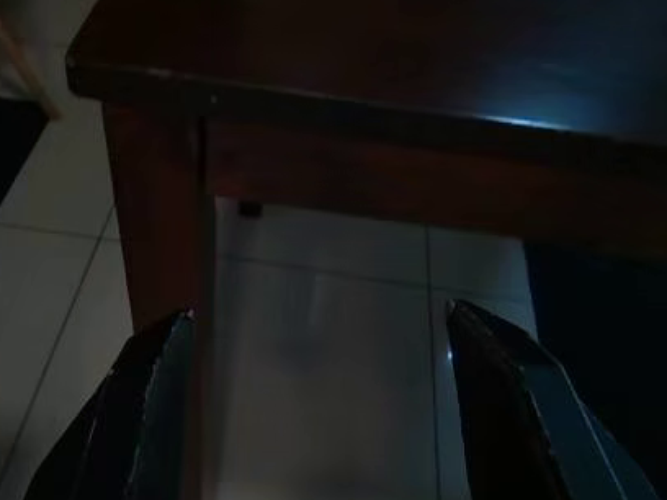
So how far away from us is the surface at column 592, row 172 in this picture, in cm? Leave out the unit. 28.1
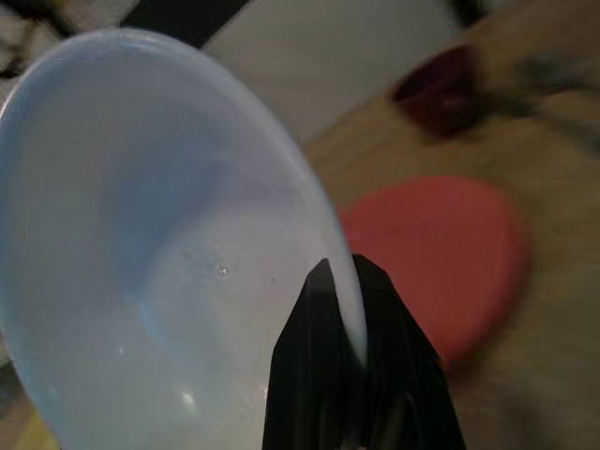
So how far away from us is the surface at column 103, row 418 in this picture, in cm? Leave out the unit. 13.6
